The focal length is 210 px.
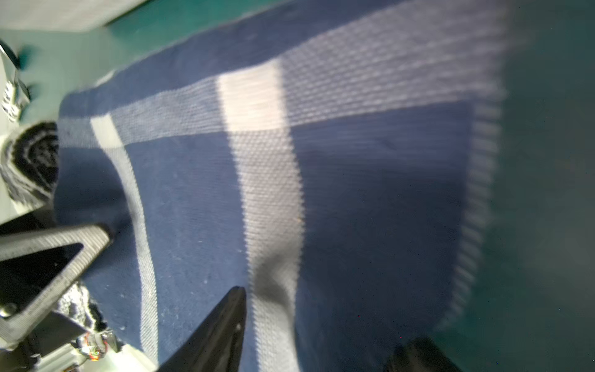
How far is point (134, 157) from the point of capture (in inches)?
5.24

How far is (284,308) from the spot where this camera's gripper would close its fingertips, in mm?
8

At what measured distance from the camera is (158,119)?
11.0 cm

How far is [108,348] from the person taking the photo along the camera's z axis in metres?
0.31

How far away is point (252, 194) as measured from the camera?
9.3cm

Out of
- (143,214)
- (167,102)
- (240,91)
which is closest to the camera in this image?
(240,91)

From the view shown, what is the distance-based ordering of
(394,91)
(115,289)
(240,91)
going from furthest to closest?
(115,289) > (240,91) > (394,91)

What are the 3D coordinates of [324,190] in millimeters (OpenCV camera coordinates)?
(10, 2, 78)

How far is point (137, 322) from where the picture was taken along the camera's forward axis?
175 mm

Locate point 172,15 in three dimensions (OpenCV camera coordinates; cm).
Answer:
(-7.2, -9.0, 11.9)

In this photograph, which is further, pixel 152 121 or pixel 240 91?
pixel 152 121

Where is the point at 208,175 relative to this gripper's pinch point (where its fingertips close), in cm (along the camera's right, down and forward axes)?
(-4.5, -5.5, 0.7)

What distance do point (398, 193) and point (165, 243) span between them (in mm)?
141

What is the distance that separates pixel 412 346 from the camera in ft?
0.22

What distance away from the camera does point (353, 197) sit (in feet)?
0.24

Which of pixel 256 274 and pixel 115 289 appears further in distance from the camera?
pixel 115 289

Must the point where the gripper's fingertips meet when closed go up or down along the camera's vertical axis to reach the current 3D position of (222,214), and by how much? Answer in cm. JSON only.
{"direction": "up", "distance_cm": 3.7}

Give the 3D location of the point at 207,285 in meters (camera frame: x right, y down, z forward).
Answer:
(-0.054, 0.056, 0.124)

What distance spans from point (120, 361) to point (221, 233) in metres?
0.37

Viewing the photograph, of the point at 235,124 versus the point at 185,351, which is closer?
the point at 185,351

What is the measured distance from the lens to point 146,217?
14.3 cm

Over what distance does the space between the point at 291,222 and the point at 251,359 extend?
7.8 centimetres

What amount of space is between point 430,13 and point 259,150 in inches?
2.56

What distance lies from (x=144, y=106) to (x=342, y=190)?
4.51 inches

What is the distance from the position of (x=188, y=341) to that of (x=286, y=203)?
5.4 cm

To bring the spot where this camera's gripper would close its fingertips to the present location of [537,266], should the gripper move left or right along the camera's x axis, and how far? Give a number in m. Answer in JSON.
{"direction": "right", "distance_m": 0.069}

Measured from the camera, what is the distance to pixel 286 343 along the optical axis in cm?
10.0
